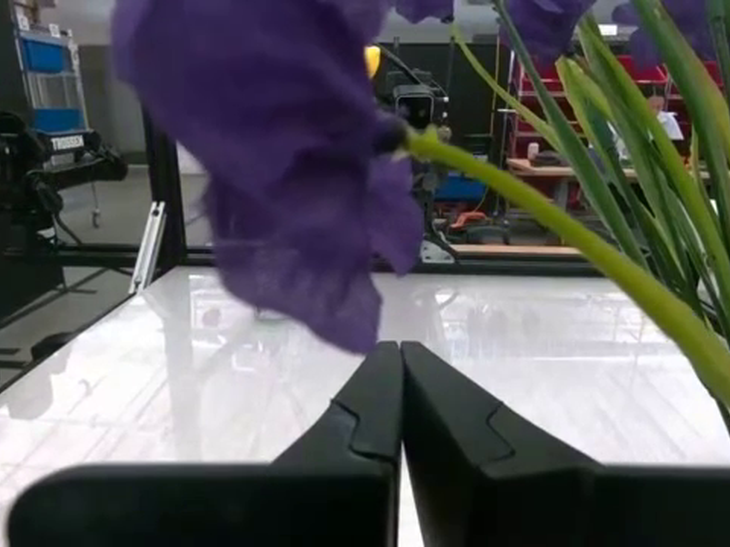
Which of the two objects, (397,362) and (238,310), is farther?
(238,310)

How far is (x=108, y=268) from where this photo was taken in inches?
31.27

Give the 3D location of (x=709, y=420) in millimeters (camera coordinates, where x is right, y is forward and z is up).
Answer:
(287, 411, -122)

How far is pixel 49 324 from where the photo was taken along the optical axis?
2.557 m

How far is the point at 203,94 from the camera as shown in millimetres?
89

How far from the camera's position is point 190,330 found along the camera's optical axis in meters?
0.551

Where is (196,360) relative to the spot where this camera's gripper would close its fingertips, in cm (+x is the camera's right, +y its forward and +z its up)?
(-17.7, 37.7, -6.9)

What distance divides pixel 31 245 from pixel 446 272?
0.669 meters

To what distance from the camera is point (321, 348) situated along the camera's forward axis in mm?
517

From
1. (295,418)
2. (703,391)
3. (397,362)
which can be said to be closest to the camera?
(397,362)

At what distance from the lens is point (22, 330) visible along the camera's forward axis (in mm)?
2471

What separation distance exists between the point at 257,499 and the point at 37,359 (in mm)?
555

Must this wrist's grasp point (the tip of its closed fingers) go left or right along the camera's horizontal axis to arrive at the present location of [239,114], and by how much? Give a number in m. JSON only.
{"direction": "left", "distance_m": 0.032}

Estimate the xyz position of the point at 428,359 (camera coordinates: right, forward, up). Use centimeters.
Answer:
(1.2, 9.4, -1.6)

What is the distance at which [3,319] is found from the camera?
99.93 inches

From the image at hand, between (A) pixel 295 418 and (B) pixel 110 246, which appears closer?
(A) pixel 295 418

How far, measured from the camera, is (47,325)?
253.6 centimetres

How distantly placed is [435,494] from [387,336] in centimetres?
47.5

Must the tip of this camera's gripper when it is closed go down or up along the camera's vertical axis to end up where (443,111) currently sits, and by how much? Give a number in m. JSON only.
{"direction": "up", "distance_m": 0.221}

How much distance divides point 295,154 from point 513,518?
0.235 ft

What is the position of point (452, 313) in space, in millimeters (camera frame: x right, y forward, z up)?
(108, 615, -50)

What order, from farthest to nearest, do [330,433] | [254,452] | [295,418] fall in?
[295,418]
[254,452]
[330,433]

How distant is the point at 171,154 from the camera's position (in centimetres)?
72.7

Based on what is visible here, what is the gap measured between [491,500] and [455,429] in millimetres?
13

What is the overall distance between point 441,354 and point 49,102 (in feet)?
15.642

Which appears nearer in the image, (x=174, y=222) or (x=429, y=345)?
(x=429, y=345)

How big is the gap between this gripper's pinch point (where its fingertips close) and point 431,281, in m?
0.624
